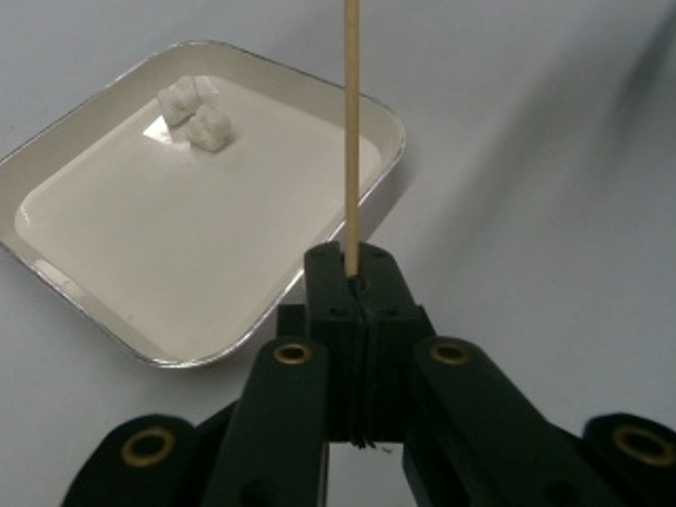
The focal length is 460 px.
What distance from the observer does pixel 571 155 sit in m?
0.22

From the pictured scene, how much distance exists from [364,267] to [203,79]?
0.665 feet

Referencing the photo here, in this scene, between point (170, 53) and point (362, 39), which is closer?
point (170, 53)

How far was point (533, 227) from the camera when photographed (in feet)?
0.64

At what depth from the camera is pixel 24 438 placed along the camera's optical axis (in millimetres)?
146

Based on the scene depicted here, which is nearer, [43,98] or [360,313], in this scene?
[360,313]

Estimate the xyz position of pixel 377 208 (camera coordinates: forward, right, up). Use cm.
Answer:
(20.2, 1.7, 2.0)

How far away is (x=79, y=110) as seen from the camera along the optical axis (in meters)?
0.21

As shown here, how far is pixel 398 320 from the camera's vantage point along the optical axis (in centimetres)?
7.9

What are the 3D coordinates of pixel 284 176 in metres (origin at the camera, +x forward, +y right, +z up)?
(0.211, -0.025, 0.036)

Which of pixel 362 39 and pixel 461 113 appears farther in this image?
pixel 362 39

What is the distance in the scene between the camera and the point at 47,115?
0.24 meters

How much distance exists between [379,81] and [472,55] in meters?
0.06

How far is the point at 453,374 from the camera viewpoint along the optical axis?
6.8 cm

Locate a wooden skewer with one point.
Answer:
(351,136)

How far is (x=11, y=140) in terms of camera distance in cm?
23.1

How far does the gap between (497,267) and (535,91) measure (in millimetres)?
114

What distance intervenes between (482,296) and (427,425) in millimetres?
115
